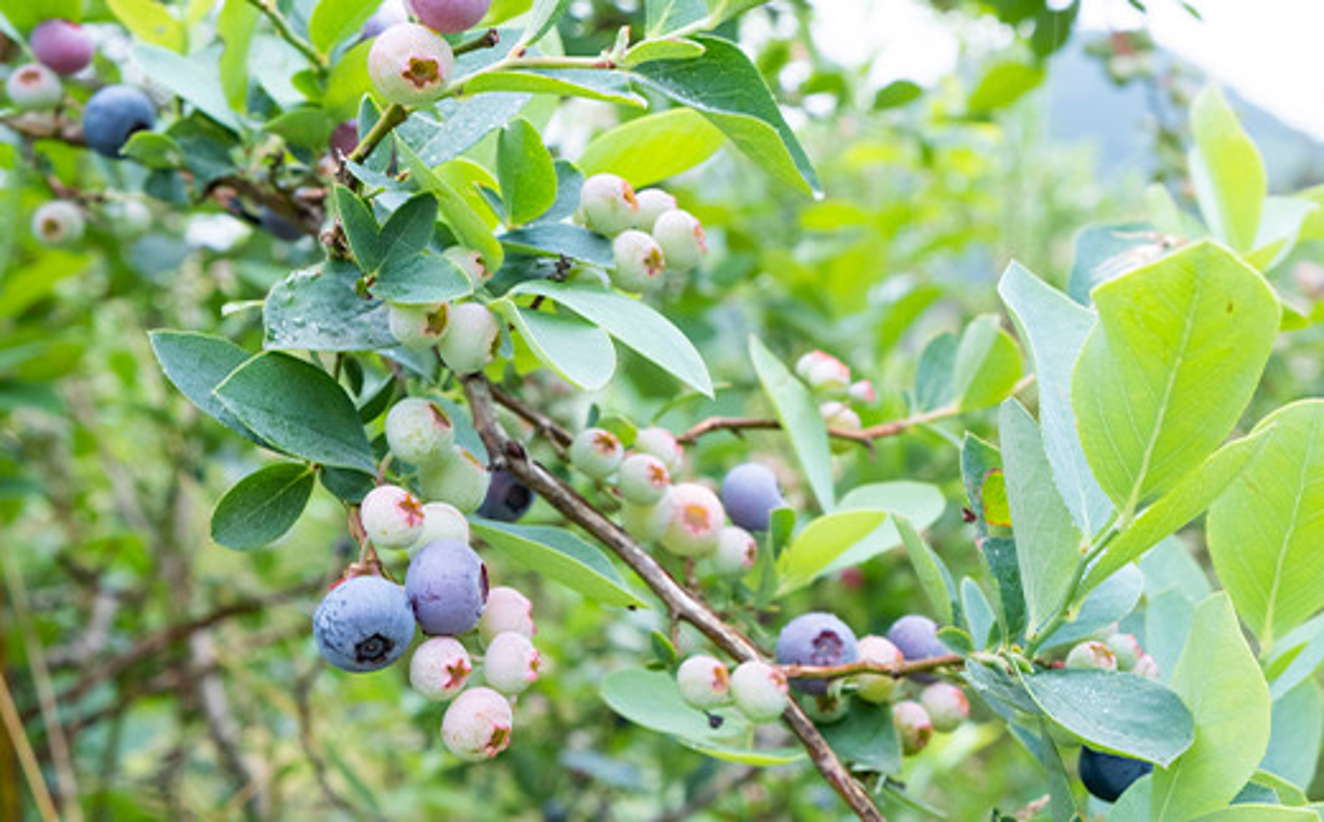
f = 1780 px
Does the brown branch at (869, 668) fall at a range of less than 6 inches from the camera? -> nope
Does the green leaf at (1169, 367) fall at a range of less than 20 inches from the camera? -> yep
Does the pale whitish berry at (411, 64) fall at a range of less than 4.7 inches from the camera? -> nope
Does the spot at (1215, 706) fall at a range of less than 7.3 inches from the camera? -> nope
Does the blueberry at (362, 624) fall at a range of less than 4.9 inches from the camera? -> nope
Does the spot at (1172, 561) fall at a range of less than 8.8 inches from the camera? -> nope
